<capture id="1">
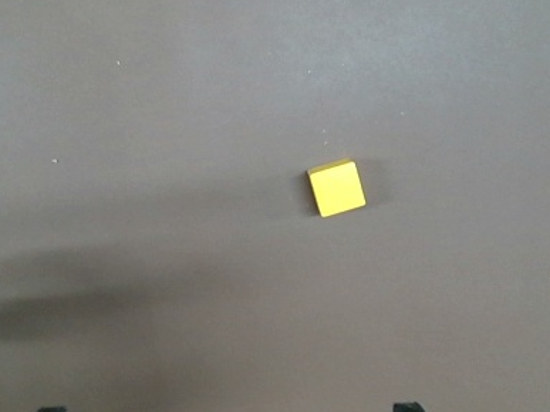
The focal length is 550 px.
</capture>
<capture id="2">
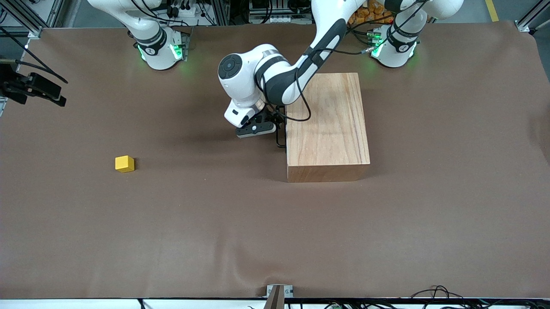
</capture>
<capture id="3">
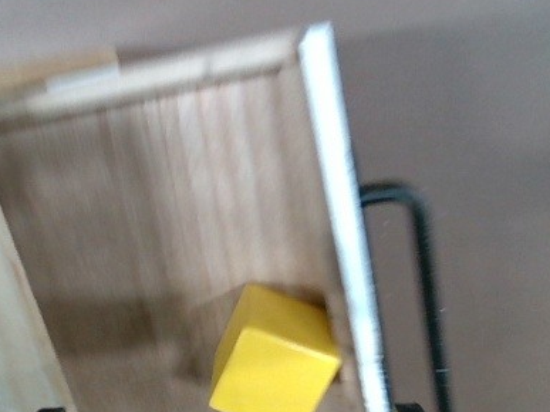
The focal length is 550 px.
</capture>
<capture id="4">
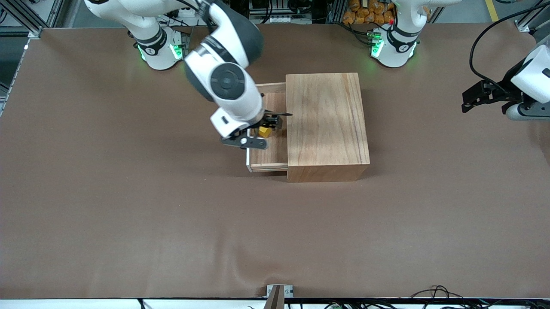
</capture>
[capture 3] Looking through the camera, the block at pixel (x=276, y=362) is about 27.0 cm away.
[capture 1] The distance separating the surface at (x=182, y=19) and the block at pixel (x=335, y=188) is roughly 25.0 cm.
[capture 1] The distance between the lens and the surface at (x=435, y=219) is 64.3 cm.
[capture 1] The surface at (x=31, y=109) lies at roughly 62.2 cm from the camera.
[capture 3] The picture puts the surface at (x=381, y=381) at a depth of 26.8 cm.
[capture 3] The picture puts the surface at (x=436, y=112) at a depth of 39.2 cm.
